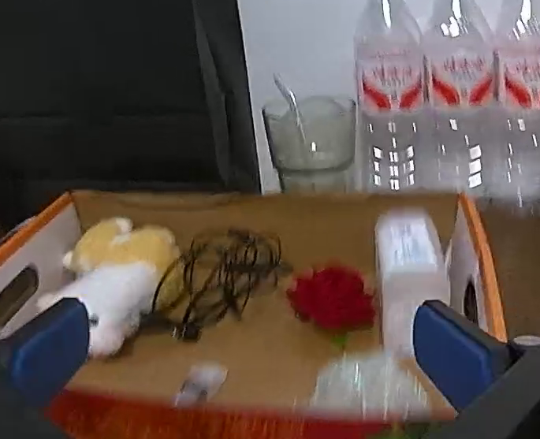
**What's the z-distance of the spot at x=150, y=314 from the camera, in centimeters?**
40.2 centimeters

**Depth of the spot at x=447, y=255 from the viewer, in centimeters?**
43.6 centimeters

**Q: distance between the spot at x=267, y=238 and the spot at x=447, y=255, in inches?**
5.5 inches

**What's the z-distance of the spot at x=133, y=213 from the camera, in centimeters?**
47.6 centimeters

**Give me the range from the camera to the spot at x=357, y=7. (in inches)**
20.2 inches

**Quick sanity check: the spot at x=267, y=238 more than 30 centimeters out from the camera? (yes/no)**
yes

